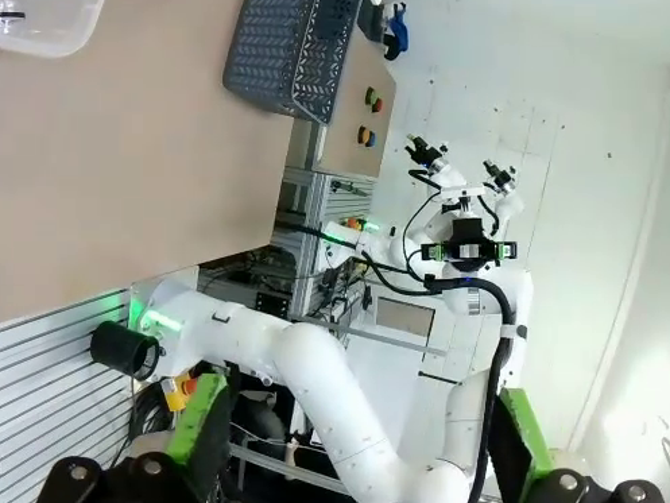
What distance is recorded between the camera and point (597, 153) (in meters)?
3.016

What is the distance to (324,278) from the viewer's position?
6.201ft

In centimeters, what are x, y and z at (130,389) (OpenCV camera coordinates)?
(-42.4, 28.1, 92.2)

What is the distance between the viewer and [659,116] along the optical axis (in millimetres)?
2897

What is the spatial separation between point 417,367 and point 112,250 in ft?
4.627

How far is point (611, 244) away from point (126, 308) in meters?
3.207

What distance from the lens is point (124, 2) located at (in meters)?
0.491

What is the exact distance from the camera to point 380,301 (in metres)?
2.505

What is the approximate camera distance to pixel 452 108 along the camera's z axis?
125.86 inches

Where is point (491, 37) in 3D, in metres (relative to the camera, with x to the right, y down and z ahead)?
(1.084, -1.502, 3.075)

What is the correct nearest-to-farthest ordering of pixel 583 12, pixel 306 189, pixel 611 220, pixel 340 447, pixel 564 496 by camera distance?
pixel 564 496, pixel 340 447, pixel 306 189, pixel 583 12, pixel 611 220

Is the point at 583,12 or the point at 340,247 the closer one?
the point at 340,247

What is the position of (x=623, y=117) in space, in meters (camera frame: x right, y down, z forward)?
(2.031, -0.961, 2.954)

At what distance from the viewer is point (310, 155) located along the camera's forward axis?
65.01 inches

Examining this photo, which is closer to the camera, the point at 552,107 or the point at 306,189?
the point at 306,189

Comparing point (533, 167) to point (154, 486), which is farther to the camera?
point (533, 167)

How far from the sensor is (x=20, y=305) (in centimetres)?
45.3

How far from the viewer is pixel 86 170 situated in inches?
20.35

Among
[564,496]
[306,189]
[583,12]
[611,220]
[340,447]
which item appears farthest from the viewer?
[611,220]

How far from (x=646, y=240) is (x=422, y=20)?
7.308 ft

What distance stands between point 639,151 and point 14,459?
145.92 inches

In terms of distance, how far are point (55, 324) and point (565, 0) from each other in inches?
127.42

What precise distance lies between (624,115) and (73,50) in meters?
3.503
